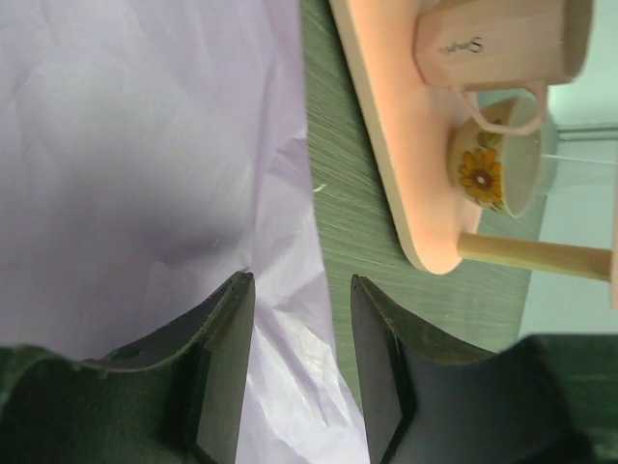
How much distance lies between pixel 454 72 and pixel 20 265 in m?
0.308

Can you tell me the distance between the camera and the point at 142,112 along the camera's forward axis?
0.645 ft

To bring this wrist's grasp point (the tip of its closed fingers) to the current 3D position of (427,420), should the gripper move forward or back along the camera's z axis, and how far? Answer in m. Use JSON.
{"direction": "back", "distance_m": 0.087}

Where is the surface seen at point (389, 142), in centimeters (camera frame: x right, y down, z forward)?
(6.5, -7.5, 31.1)

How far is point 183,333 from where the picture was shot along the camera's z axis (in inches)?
3.39

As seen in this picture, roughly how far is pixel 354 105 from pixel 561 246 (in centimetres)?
24.2

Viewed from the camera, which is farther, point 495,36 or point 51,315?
point 495,36

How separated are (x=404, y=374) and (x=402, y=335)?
0.52 inches

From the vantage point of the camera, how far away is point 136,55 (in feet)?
0.626

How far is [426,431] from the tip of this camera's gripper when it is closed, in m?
0.089

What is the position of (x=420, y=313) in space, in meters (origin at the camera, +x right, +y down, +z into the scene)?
(0.131, 0.094, 0.448)

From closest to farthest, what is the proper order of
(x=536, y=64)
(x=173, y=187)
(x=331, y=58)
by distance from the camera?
(x=173, y=187)
(x=536, y=64)
(x=331, y=58)

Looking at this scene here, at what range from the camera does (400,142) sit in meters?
0.321

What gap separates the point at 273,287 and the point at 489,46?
0.743 feet

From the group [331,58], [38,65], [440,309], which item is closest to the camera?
[38,65]

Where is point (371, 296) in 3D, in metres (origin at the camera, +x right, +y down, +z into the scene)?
(0.018, 0.019, 0.114)

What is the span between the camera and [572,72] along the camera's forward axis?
0.827ft

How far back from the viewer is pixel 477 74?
28.3cm

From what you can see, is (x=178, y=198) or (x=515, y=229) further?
(x=515, y=229)

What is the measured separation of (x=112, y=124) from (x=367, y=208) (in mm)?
222

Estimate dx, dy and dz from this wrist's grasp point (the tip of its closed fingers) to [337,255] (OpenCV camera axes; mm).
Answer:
(27, 0, 175)

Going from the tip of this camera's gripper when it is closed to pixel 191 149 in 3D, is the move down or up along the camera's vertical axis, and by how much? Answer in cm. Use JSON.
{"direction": "up", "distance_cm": 6.7}

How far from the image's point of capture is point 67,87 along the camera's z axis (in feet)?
0.562

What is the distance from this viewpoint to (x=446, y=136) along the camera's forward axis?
376mm

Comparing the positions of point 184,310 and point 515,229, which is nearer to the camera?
point 184,310

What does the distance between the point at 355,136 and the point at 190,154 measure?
155 mm

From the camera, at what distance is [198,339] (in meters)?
0.082
